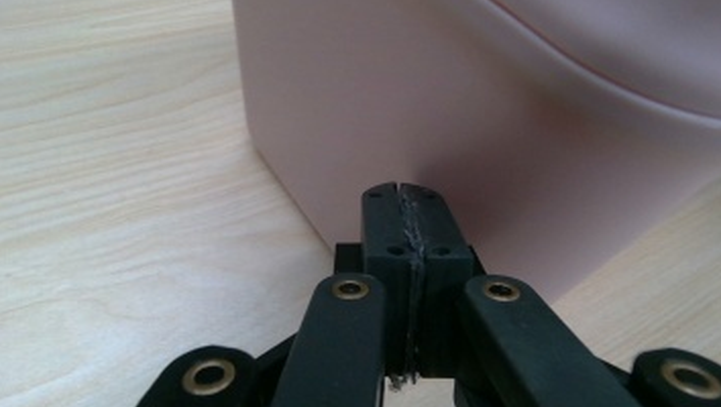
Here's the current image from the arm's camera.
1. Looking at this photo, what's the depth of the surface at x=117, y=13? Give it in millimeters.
259 millimeters
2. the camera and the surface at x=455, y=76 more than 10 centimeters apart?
no
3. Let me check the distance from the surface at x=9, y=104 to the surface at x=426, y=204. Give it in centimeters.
21.8 centimeters
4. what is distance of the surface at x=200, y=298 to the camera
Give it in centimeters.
16.5 centimeters
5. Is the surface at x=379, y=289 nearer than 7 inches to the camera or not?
yes
